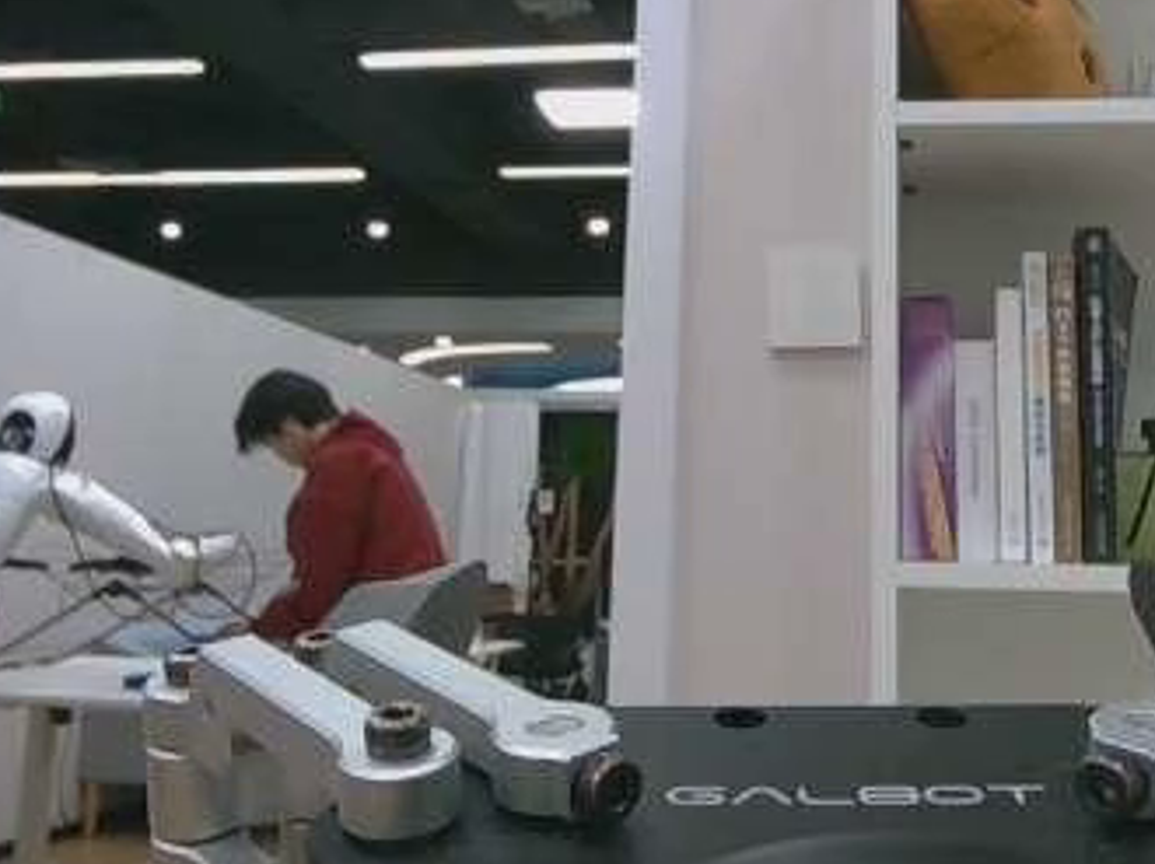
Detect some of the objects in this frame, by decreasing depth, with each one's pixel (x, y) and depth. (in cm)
book: [925, 323], 108.0 cm
book: [1107, 281], 106.5 cm
book: [1009, 369], 105.8 cm
book: [974, 470], 105.1 cm
book: [1037, 421], 104.6 cm
book: [1069, 466], 103.6 cm

